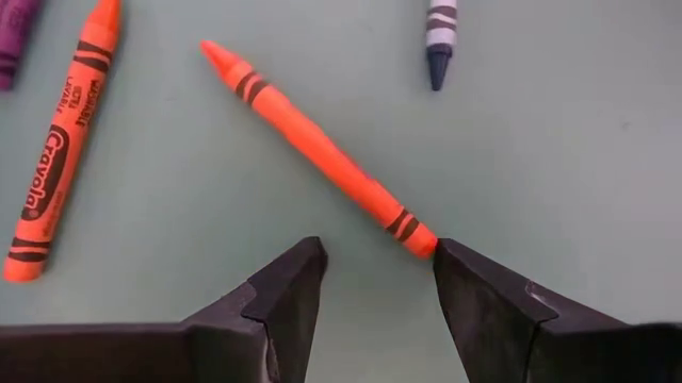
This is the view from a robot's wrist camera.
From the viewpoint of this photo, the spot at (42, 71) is 9.6 cm away.
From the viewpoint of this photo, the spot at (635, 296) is 10.1 cm away.
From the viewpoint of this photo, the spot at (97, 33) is 9.2 cm away.
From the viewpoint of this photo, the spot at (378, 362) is 10.3 cm away.
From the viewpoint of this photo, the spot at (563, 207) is 9.9 cm away.
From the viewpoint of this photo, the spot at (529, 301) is 6.5 cm away.
